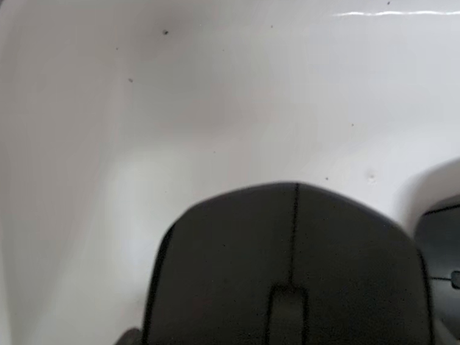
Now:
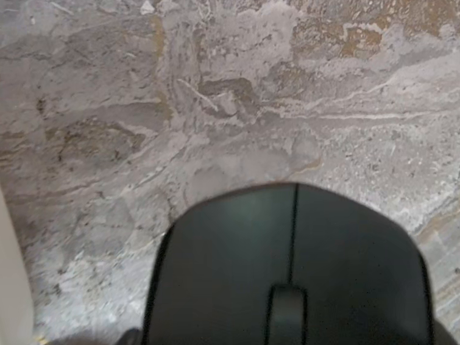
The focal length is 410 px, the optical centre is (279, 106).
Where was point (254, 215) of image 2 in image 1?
moved
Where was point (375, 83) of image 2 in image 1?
out of view
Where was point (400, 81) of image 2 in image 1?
out of view
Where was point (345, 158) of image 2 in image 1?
out of view
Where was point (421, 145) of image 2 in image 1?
out of view
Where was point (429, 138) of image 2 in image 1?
out of view
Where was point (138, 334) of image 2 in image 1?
on the gripper
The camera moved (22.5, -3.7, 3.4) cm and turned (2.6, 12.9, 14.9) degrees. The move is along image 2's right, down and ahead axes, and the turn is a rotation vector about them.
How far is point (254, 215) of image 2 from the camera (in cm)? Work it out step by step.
Same point in image 1: it moved, so can't triangulate
Estimated depth: about 8.1 cm
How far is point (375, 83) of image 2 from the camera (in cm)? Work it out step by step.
Same point in image 1: out of view, so can't triangulate
Estimated depth: about 21.9 cm
